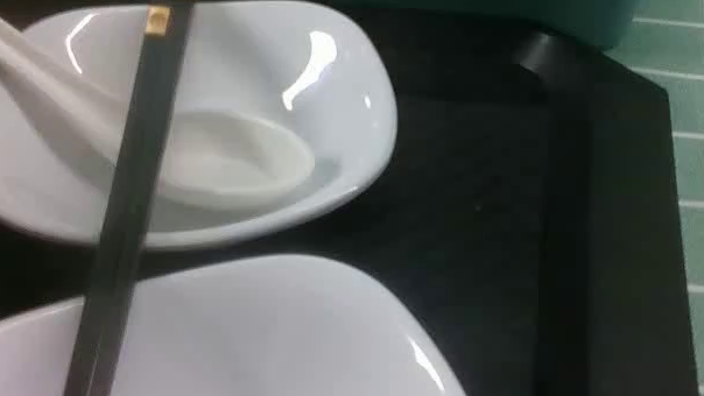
Q: In terms of depth, which comes first from the camera: the point at [287, 64] or the point at [133, 311]?
(a) the point at [287, 64]
(b) the point at [133, 311]
A: (b) the point at [133, 311]
Q: In terms of depth, which comes first from the camera: the point at [279, 341] or the point at [125, 79]?
(a) the point at [125, 79]
(b) the point at [279, 341]
A: (b) the point at [279, 341]
Q: In terms of depth, which comes first from the camera: the point at [168, 96] or the point at [133, 309]?
(a) the point at [168, 96]
(b) the point at [133, 309]
A: (b) the point at [133, 309]
Q: distance camera the point at [605, 149]
(a) 0.60 metres
(b) 1.15 metres
(c) 0.32 metres
A: (c) 0.32 metres
Q: how far between the point at [605, 149] and the point at [133, 309]
(a) 0.07 metres
(b) 0.14 metres
A: (b) 0.14 metres
